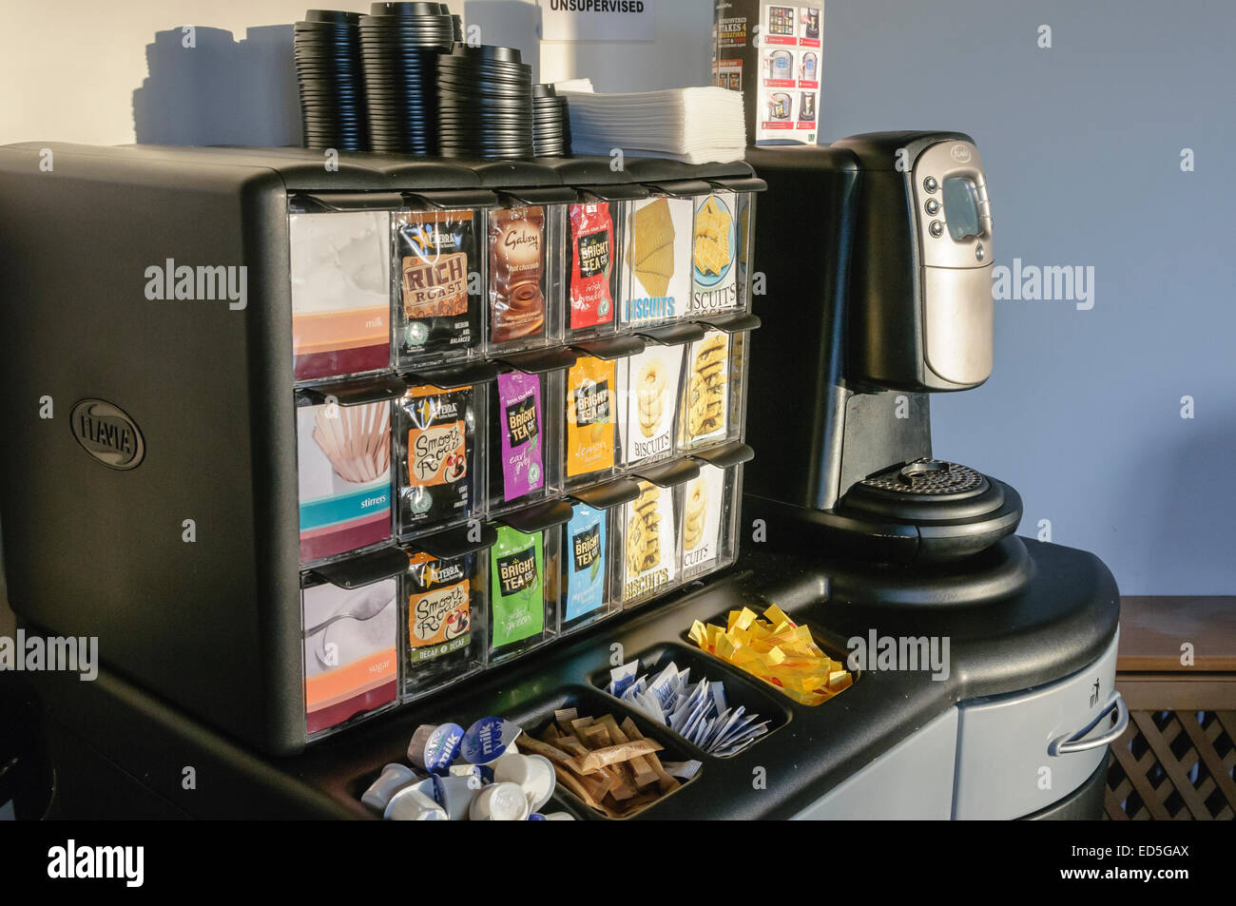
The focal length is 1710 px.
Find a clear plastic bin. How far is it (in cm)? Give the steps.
Position in the image: (445, 608)
Endpoints: (427, 694), (461, 527)
Span in pixels = √((461 − 427)² + (694 − 527)²) = 170 px
Real span ≈ 15.0 cm
Distance from the camera = focal length × real span ÷ span in pixels = 1710 × 15.0 ÷ 170 = 150.9 cm
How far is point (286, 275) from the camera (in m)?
1.332
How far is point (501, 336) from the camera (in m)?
1.508
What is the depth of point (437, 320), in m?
1.445
